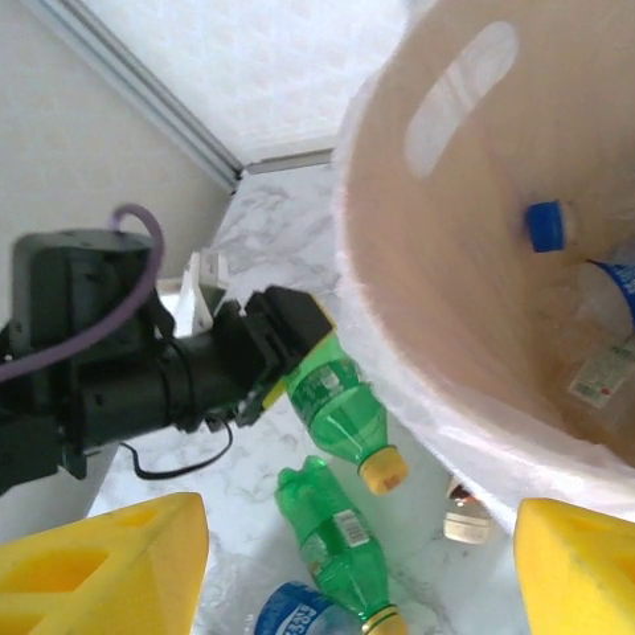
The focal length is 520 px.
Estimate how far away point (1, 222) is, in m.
0.63
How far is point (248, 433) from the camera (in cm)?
57.9
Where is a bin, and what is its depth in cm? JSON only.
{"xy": [500, 105], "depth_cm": 27.2}
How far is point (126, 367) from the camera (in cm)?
29.5
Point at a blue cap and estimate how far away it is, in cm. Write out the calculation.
Location: (545, 225)
Opposite edges: (541, 203), (548, 250)
Size in pixels = √((548 − 541)² + (250 − 203)²) = 48 px
Real size ≈ 2.9 cm
Depth = focal length × real size / size in pixels = 520 × 2.9 / 48 = 31.4 cm
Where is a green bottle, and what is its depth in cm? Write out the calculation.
Location: (341, 554)
Opposite edges: (308, 569), (373, 537)
Size in pixels = √((373 − 308)² + (569 − 537)²) = 72 px
Real size ≈ 5.9 cm
Depth = focal length × real size / size in pixels = 520 × 5.9 / 72 = 42.6 cm
